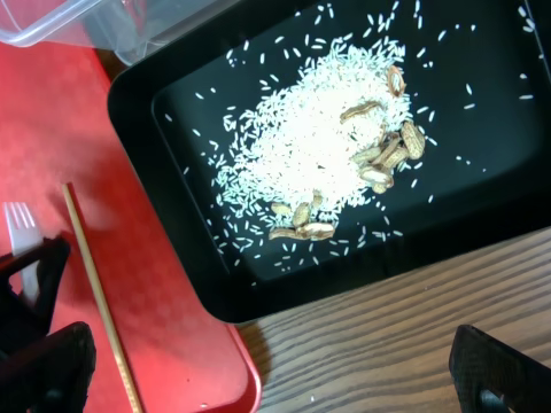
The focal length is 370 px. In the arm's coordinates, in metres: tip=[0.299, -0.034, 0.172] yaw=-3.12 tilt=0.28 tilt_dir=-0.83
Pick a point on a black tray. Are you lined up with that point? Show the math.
Black tray: at (549, 147)
Where the gripper would land: (319, 200)
Error right in the picture ≈ 0.142 m
Error up in the picture ≈ 0.040 m
Picture right, in the arm's axes = (cos(yaw), sin(yaw)) = (cos(-3.12), sin(-3.12)) = (-1.000, -0.022)
Picture up, in the arm's axes = (-sin(yaw), cos(yaw)) = (0.022, -1.000)
Move = error right · picture right + error up · picture up = 0.142 · (-1.000, -0.022) + 0.040 · (0.022, -1.000) = (-0.141, -0.043) m
Goal = tip + move = (0.299, -0.034) + (-0.141, -0.043) = (0.158, -0.077) m
Length of the move = √((-0.141)² + (-0.043)²) = 0.147 m
Lined up (within 0.02 m)? 0.147 ≥ 0.02, so no
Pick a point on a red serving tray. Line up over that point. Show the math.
Red serving tray: at (12, 133)
Where the gripper would land: (319, 200)
Error right in the picture ≈ -0.258 m
Error up in the picture ≈ 0.044 m
Picture right, in the arm's axes = (cos(yaw), sin(yaw)) = (cos(-3.12), sin(-3.12)) = (-1.000, -0.022)
Picture up, in the arm's axes = (-sin(yaw), cos(yaw)) = (0.022, -1.000)
Move = error right · picture right + error up · picture up = -0.258 · (-1.000, -0.022) + 0.044 · (0.022, -1.000) = (0.259, -0.038) m
Goal = tip + move = (0.299, -0.034) + (0.259, -0.038) = (0.558, -0.072) m
Length of the move = √(0.259² + (-0.038)²) = 0.262 m
Lined up to begin with (within 0.02 m)? 0.262 ≥ 0.02, so no
